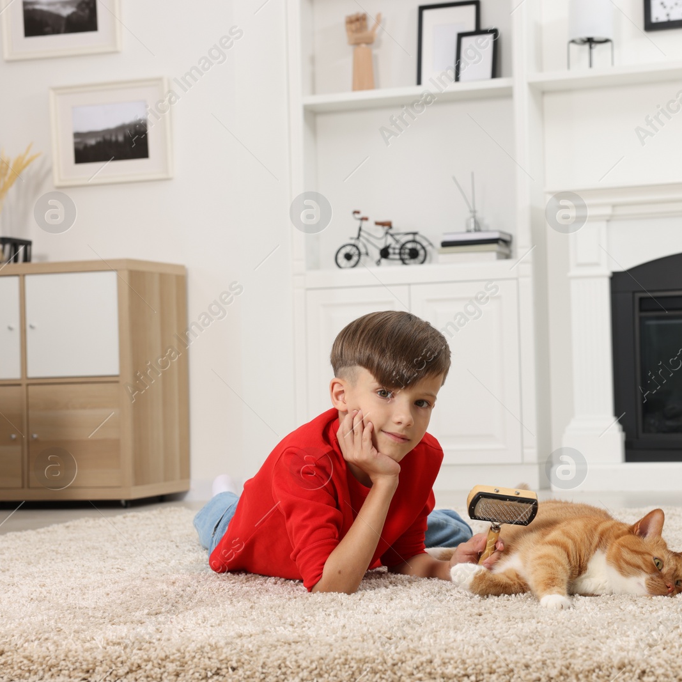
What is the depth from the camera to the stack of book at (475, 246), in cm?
360.0
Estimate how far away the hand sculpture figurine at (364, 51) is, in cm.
387.7
